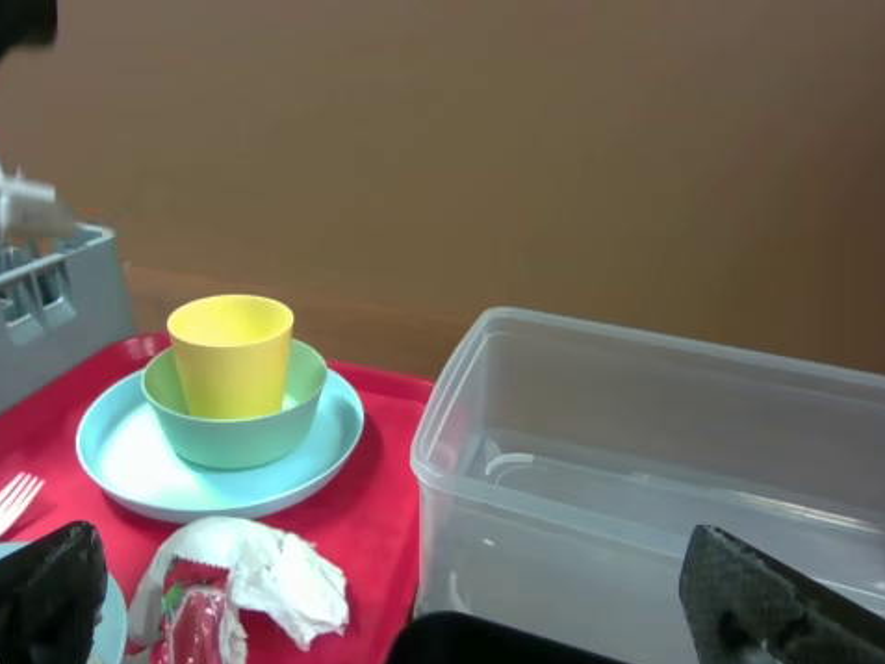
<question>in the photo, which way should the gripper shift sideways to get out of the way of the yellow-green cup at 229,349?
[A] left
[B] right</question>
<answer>B</answer>
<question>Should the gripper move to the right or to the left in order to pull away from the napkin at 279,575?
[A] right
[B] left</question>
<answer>A</answer>
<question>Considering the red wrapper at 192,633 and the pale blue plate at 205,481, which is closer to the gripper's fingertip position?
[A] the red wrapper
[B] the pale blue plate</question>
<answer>A</answer>
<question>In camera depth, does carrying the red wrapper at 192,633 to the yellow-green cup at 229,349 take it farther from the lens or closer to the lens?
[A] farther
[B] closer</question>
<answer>A</answer>
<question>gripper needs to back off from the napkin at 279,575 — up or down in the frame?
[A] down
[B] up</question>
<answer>B</answer>
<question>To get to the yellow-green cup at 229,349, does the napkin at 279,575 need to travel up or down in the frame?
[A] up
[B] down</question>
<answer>A</answer>
